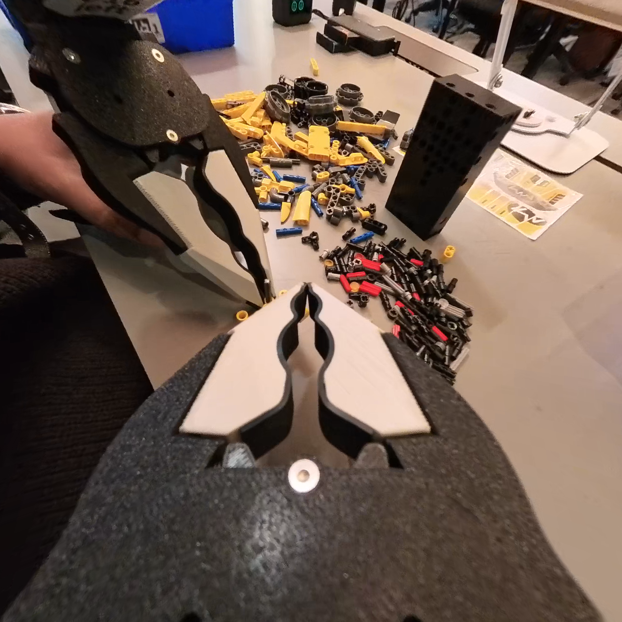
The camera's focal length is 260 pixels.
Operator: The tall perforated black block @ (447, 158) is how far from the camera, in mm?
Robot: 196 mm
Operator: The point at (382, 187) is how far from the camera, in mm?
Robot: 286 mm
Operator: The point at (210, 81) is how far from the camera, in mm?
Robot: 375 mm
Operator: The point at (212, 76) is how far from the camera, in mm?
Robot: 384 mm
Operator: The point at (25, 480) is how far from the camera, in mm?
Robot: 127 mm
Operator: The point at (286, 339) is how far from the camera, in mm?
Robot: 97 mm
